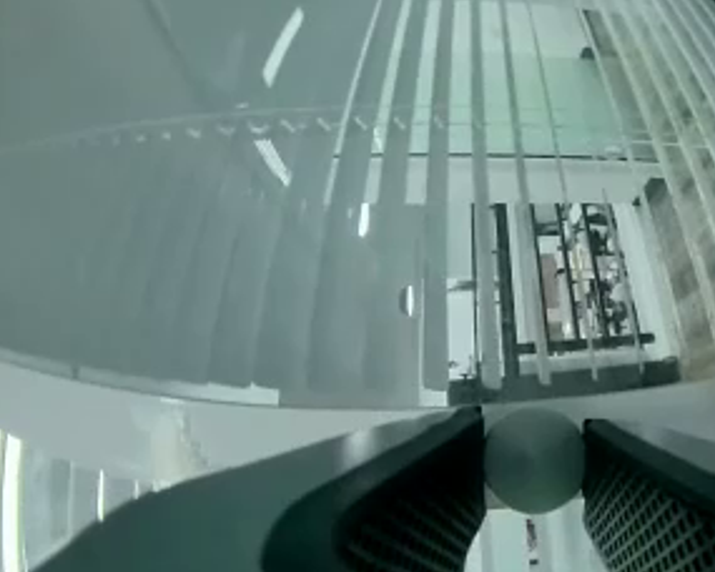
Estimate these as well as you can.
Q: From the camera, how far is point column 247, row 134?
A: 22.7 cm
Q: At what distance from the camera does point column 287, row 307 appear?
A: 17.6 cm
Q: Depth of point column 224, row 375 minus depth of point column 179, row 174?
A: -5.5 cm
